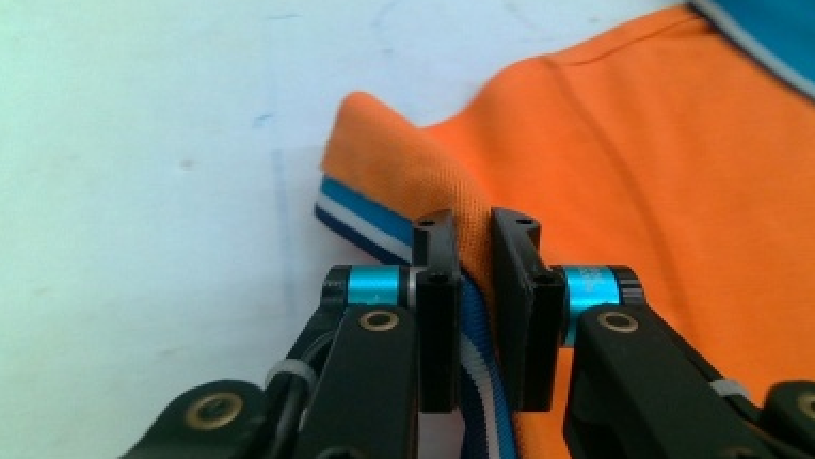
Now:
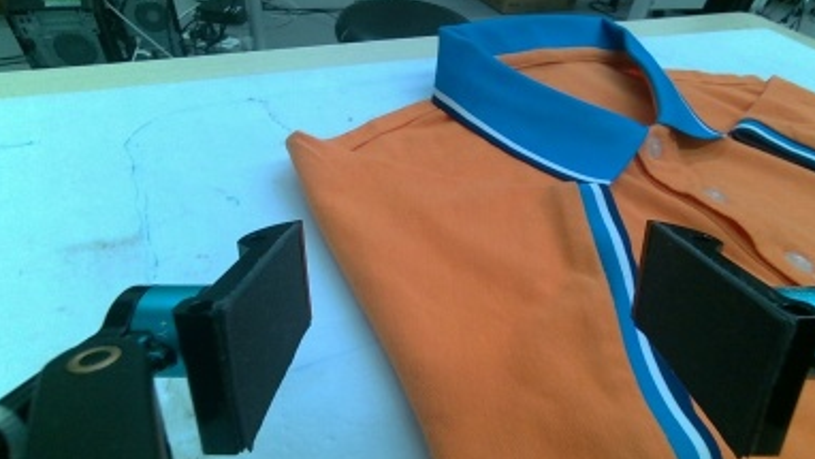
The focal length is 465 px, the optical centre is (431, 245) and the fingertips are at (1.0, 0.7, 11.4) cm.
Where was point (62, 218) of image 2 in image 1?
[334, 95]
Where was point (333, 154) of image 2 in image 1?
[579, 64]
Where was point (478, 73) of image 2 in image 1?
out of view
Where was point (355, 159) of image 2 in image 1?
[603, 70]
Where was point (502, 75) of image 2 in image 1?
out of view
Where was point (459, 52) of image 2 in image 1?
out of view
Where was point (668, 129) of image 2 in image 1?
out of view
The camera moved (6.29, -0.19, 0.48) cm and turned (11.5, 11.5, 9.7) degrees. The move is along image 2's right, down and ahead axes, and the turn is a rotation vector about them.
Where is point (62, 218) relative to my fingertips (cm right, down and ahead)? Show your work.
Same point in image 1: (334, 95)
Lens distortion: small
Corrected for the turn = (334, 95) rotated by (-11.5, -11.5, -9.7) degrees = (220, 213)
Shift in x = 220 - 62 = 158 px
Pixels from centre = 220 - 431 = -211 px
Depth = (focal length * move right - pixels from centre * move ahead) / shift = (465 * 6.29 - (-211) * 0.48) / 158 = (2924.85 - (-101.28)) / 158 = 3026.13 / 158 = 19.2 cm
Right of the camera = (x - centre x) * depth / focal length = (62 - 431) * 19.2 / 465 = -15.2 cm
Down from the camera = (y - centre y) * depth / focal length = (218 - 245) * 19.2 / 465 = -1.1 cm
From the fingertips = (right, down, depth) - fingertips = (-15.2, -1.1, 19.2) - (1.0, 0.7, 11.4) = (-16.2, -1.8, 7.8) cm
If I closed now, would that point be between the fingertips? no
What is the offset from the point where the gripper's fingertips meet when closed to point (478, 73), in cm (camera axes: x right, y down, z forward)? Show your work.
Same point in image 1: out of view, so can't triangulate
Estimated depth ~ 26.6 cm
Right of the camera = (x - centre x) * depth / focal length = (478 - 431) * 26.6 / 465 = 2.7 cm
Down from the camera = (y - centre y) * depth / focal length = (73 - 245) * 26.6 / 465 = -9.8 cm
From the fingertips = (right, down, depth) - fingertips = (2.7, -9.8, 26.6) - (1.0, 0.7, 11.4) = (1.7, -10.5, 15.2) cm
If I closed now, would that point be between the fingertips? no
